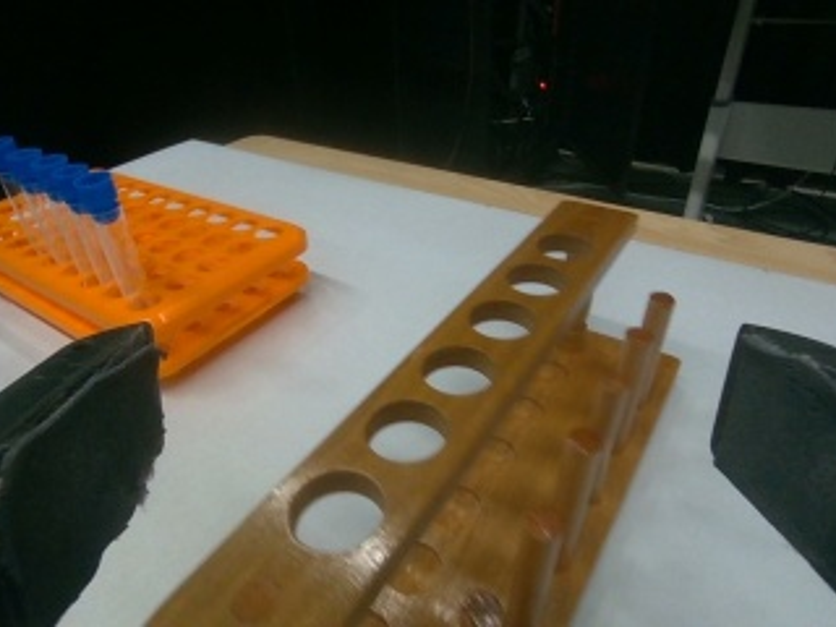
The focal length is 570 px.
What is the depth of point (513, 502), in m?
0.215
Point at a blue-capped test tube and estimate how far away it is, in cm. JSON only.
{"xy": [95, 189], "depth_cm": 24.4}
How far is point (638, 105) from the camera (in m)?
1.517
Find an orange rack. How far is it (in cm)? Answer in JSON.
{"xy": [225, 270], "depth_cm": 31.1}
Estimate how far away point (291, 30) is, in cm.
156.0
